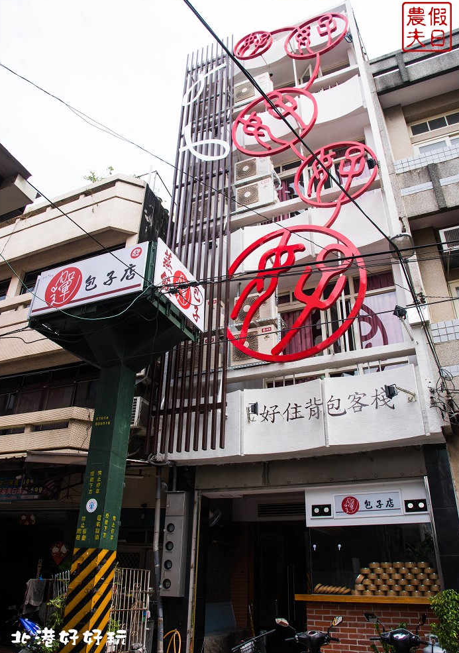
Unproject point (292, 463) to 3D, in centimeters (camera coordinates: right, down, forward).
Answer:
(145, 316, 1105)

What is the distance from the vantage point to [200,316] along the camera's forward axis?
1049 cm

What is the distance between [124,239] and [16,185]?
22.0 ft

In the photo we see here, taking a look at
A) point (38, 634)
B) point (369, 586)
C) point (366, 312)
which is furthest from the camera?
point (366, 312)

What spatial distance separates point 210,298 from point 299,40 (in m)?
9.25

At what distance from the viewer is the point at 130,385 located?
9.95 meters

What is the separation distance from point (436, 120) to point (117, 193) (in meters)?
9.63

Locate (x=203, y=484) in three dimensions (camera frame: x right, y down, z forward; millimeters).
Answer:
(-649, 3867, 11767)

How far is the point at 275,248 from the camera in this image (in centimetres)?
1205

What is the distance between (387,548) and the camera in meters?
9.44

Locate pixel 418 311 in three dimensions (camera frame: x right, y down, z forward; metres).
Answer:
(3.93, -0.31, 10.00)

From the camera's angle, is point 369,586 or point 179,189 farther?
point 179,189

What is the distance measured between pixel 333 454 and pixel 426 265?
500 cm

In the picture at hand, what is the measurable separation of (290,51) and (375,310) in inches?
392

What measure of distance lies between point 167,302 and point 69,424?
5078 mm

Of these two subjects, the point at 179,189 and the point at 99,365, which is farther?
the point at 179,189

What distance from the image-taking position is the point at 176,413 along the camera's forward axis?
38.8 feet

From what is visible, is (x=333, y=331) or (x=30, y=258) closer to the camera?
(x=333, y=331)

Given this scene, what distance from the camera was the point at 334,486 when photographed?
10.4 metres

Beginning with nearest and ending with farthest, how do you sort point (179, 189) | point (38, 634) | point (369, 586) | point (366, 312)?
point (38, 634), point (369, 586), point (366, 312), point (179, 189)

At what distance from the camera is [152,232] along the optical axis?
15.0 m

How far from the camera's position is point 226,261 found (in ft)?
43.1

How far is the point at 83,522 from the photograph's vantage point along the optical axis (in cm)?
853
